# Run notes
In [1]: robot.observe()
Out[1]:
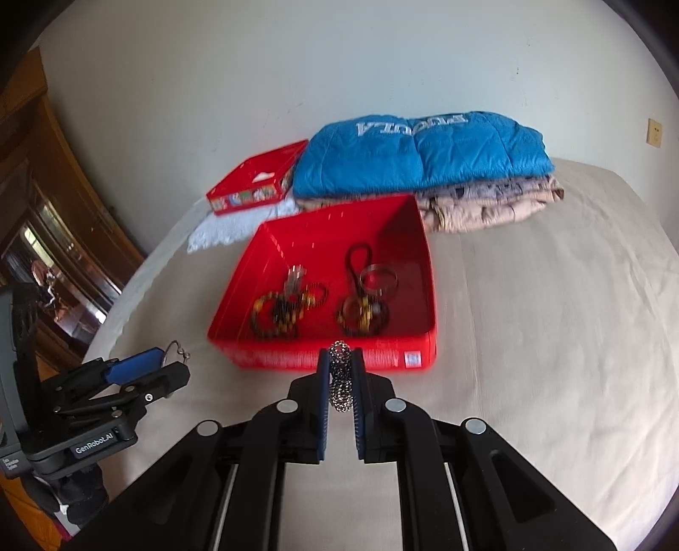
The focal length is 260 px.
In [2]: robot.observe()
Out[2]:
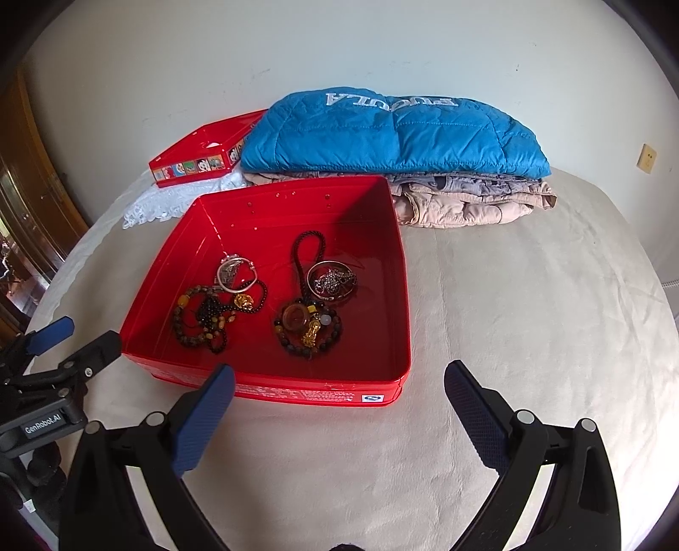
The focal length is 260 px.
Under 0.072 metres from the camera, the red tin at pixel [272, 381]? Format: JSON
{"estimate": false}
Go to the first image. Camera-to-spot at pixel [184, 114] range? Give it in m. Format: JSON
{"estimate_m": 0.622}
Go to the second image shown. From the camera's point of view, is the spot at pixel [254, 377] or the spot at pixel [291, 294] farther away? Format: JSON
{"estimate": "spot at pixel [291, 294]"}
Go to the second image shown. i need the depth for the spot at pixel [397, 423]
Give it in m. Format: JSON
{"estimate_m": 0.181}
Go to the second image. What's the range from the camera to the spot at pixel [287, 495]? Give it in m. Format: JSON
{"estimate_m": 0.150}
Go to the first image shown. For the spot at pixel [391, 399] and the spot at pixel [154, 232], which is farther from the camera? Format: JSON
{"estimate": "spot at pixel [154, 232]"}
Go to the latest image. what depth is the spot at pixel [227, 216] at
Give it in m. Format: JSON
{"estimate_m": 0.329}
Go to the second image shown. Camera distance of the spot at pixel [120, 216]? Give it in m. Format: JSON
{"estimate_m": 0.471}
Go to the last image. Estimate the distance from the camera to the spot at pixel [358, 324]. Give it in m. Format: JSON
{"estimate_m": 0.239}
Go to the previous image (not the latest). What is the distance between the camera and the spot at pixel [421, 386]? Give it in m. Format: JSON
{"estimate_m": 0.236}
